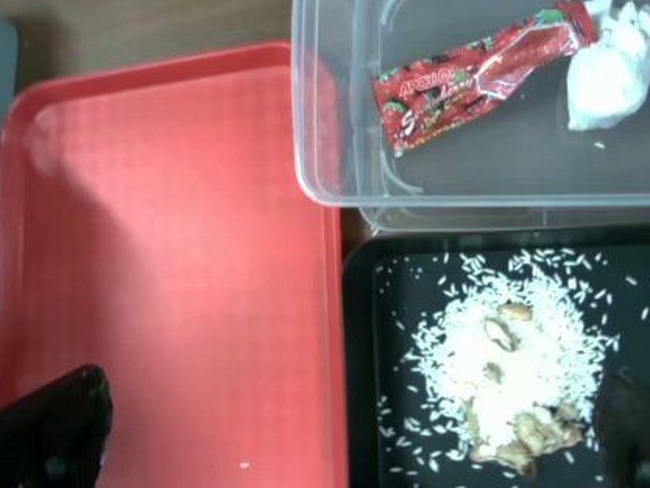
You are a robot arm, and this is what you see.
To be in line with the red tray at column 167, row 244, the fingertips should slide 14 cm left.
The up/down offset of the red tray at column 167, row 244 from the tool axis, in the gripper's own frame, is 11 cm down.
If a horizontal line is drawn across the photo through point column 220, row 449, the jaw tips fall above it.
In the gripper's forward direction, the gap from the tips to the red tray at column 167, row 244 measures 26 cm.
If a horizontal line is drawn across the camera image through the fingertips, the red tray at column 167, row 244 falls above it.
